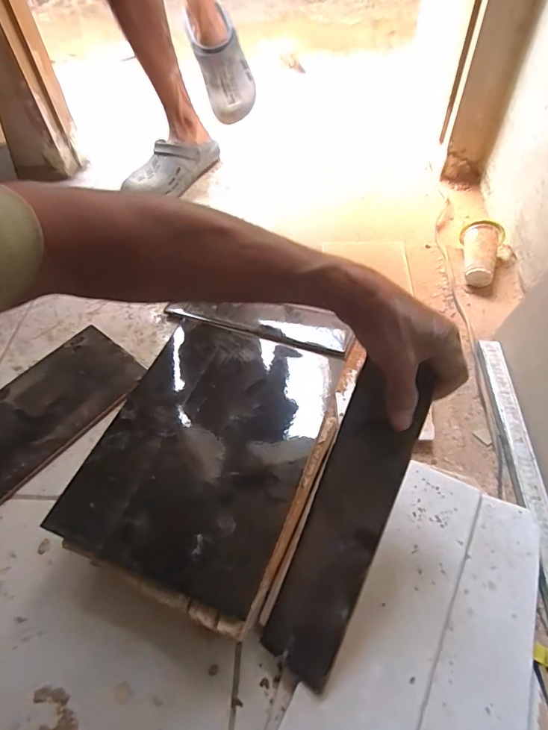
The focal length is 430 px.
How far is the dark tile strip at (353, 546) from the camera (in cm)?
38.8
